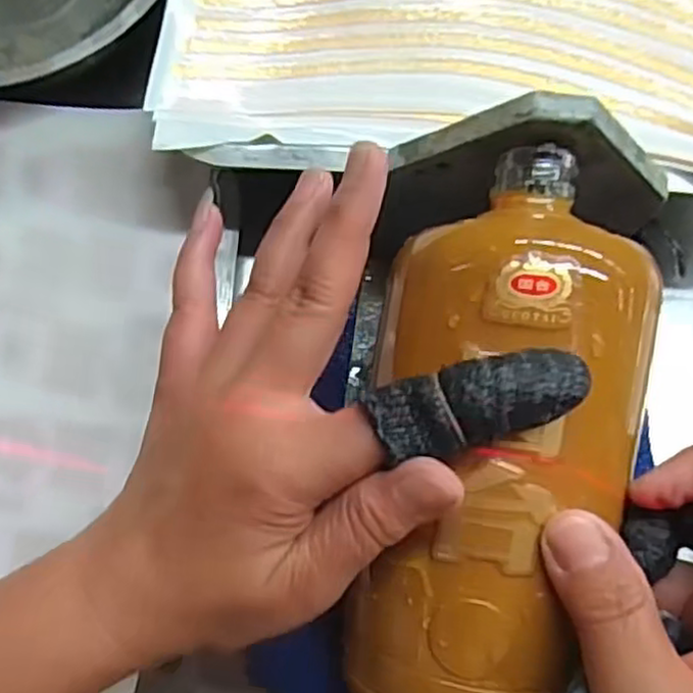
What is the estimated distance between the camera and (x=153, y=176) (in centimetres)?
34.8

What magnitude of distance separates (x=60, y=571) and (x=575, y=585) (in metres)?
0.159

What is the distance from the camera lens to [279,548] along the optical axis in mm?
202

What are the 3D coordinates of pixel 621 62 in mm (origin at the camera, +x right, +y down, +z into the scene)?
(110, -117, 339)

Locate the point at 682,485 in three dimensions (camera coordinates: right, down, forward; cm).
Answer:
(9.4, 4.2, 22.4)

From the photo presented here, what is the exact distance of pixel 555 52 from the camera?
338mm

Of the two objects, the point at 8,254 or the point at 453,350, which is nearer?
the point at 453,350

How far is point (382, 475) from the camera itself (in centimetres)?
20.0

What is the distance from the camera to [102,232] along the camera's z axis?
34.6 centimetres

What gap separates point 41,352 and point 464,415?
0.228 meters

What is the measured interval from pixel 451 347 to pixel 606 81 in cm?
17.9

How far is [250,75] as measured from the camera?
0.322 meters

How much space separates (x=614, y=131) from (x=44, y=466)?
267 mm

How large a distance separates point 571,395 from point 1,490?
0.255m

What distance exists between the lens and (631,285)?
23.5 centimetres

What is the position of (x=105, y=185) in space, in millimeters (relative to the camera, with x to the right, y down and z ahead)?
(-123, -80, 347)

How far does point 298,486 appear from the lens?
0.199 meters

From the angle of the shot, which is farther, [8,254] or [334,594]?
[8,254]

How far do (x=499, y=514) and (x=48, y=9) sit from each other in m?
0.348

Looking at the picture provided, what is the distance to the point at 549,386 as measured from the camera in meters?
0.197
